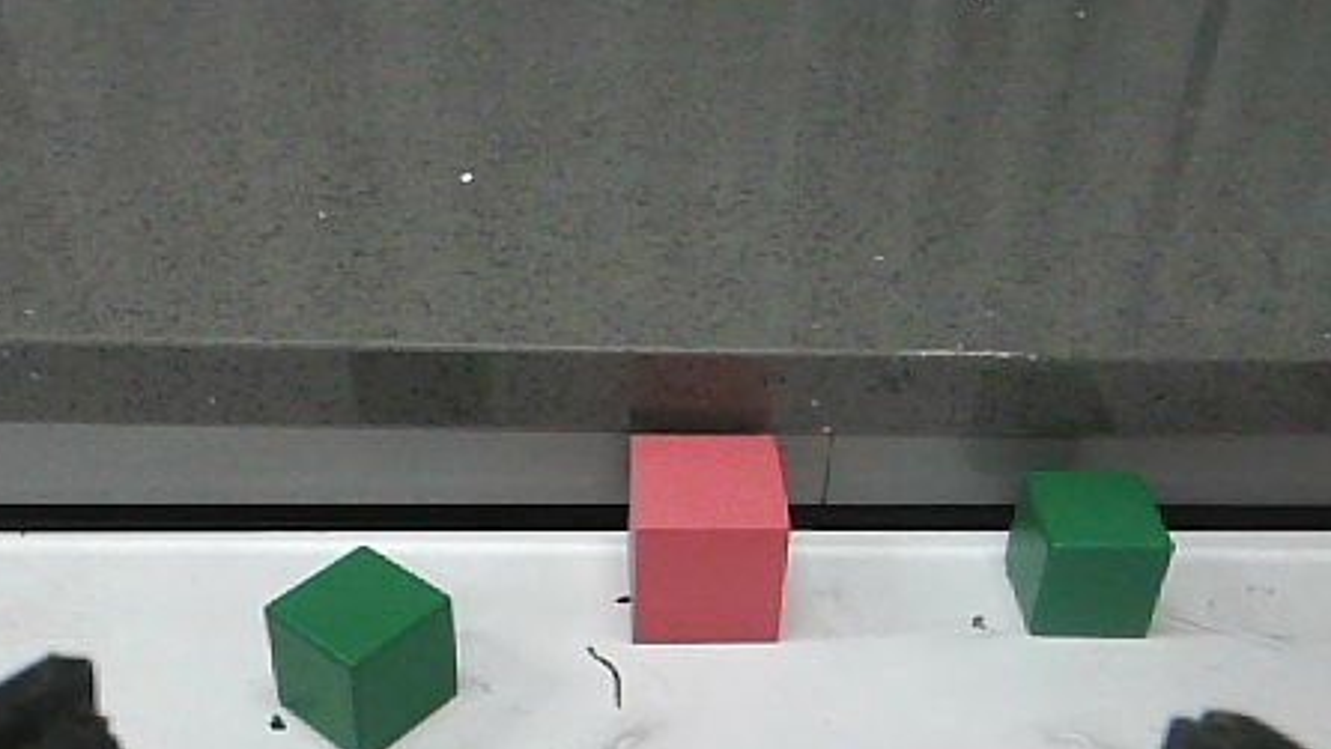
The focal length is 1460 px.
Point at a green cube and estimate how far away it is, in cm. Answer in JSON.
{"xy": [362, 655], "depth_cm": 50.0}
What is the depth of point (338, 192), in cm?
67.9
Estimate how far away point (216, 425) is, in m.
0.600
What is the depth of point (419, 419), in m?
0.598
